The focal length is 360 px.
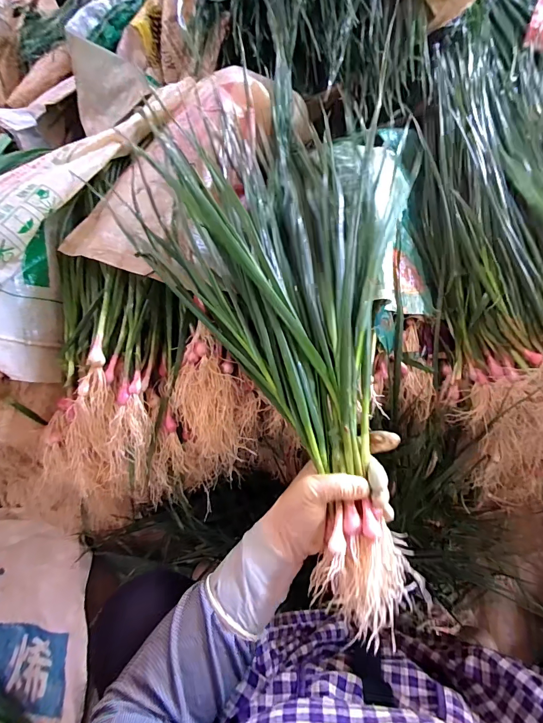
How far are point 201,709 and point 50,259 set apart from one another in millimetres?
530

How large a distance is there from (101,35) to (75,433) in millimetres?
812

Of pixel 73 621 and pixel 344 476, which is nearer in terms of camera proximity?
pixel 344 476

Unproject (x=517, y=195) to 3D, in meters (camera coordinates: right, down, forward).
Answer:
(0.333, -0.225, 0.487)

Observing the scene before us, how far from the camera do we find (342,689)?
369 millimetres

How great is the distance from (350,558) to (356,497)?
49mm

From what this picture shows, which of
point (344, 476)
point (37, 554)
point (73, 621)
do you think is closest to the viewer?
point (344, 476)

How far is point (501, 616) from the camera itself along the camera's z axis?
27.66 inches

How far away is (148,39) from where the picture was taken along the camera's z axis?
0.730 metres

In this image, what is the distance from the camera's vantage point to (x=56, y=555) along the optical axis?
0.747m

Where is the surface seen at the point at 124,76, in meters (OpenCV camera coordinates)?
(-0.270, -0.524, 0.662)

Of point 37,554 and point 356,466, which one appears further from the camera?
point 37,554

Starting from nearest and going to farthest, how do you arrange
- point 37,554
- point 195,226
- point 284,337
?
point 284,337 < point 195,226 < point 37,554

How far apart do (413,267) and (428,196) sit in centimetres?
14.0

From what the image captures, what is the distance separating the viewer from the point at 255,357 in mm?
370

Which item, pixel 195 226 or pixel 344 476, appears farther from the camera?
pixel 195 226

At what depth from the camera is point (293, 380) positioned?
13.94 inches

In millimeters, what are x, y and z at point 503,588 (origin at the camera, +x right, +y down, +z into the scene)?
(463, 452, 718)

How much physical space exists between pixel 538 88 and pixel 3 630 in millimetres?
1335

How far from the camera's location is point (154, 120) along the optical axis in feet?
1.394

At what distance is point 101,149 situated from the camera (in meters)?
0.482

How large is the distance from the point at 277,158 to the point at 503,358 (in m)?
0.409

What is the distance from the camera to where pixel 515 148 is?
1.656 feet
